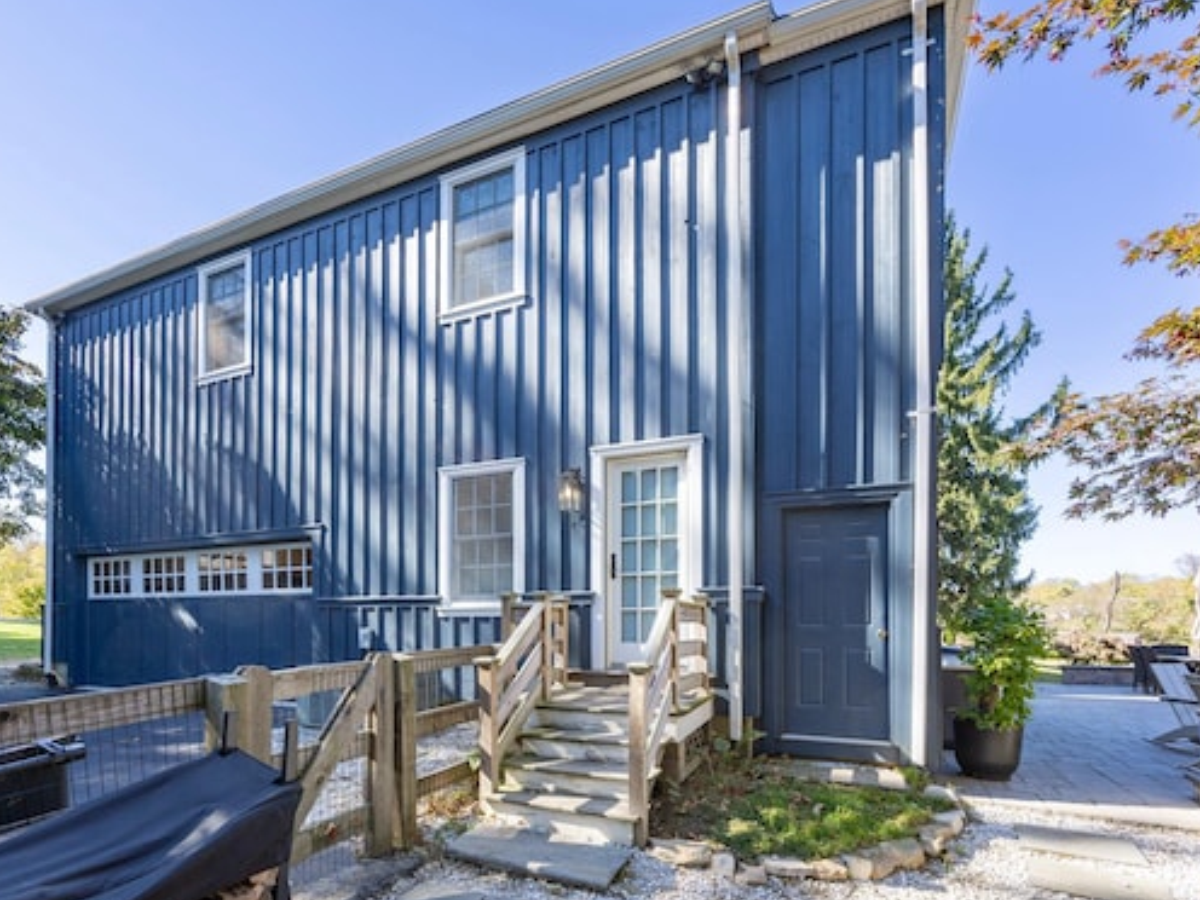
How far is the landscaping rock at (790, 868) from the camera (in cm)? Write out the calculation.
Opposite edges: (762, 867), (813, 871)
True span: about 25.9 cm
Span in pixels = sqrt((813 - 762)^2 + (871 - 867)^2) = 51 px
Focal length: about 710 px
Distance = focal length * true span / span in pixels = 710 * 25.9 / 51 = 360.6 cm
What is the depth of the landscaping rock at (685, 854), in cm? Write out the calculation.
Opposite edges: (648, 851), (713, 855)
True span: about 34.9 cm
Span in pixels = sqrt((713 - 648)^2 + (855 - 851)^2) = 65 px
Distance = focal length * true span / span in pixels = 710 * 34.9 / 65 = 381.2 cm
